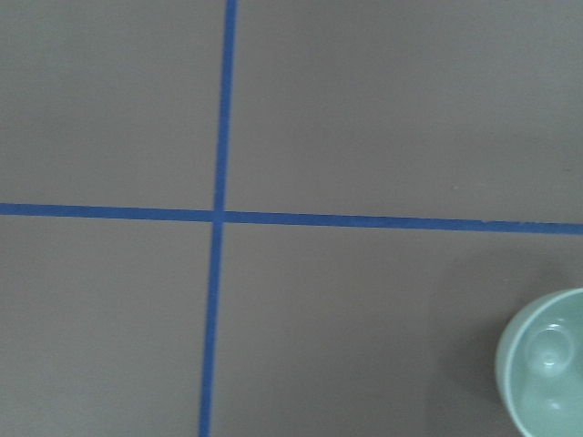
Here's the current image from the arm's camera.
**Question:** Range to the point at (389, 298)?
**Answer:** 37.1 centimetres

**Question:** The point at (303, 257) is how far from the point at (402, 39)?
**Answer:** 21.1 centimetres

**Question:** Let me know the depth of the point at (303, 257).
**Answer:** 37.0 centimetres

